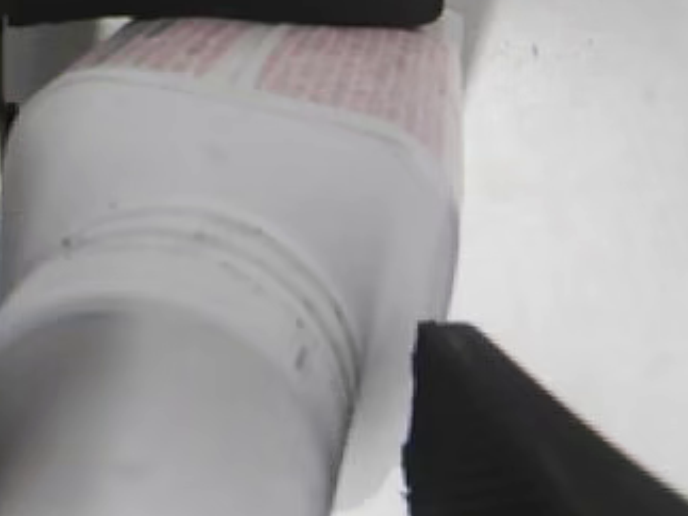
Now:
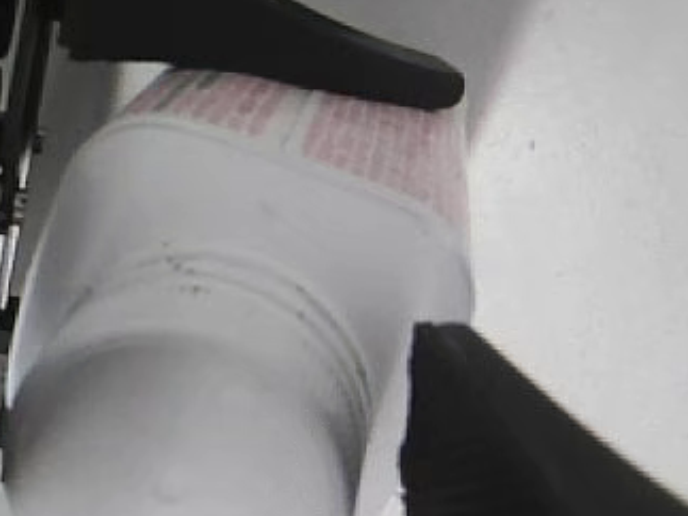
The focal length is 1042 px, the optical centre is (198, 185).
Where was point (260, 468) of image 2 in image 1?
[230, 430]
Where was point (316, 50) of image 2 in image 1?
out of view
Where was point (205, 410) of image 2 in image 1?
[161, 375]
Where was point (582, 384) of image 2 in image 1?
[626, 302]
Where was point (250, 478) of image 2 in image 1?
[221, 443]
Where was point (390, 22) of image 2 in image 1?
out of view
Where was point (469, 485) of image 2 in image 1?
on the gripper
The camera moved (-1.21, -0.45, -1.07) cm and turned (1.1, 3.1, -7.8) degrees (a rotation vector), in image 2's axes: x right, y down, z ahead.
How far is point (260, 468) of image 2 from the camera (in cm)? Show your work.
In image 1: (230, 430)
Lens distortion: small
Corrected for the turn = (230, 430) rotated by (-1.1, -3.1, 7.8) degrees = (139, 450)
Parallax in x = 139 - 260 = -121 px
Pixels from centre = 139 - 198 = -59 px
Depth = (focal length * move right - pixels from centre * move ahead) / parallax = (1042 * (-1.21) - (-59) * (-1.07)) / (-121) = (-1260.82 - 63.13) / (-121) = -1323.95 / (-121) = 10.9 cm
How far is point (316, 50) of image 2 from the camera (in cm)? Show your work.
In image 1: out of view, so can't triangulate
Depth ≈ 16.8 cm
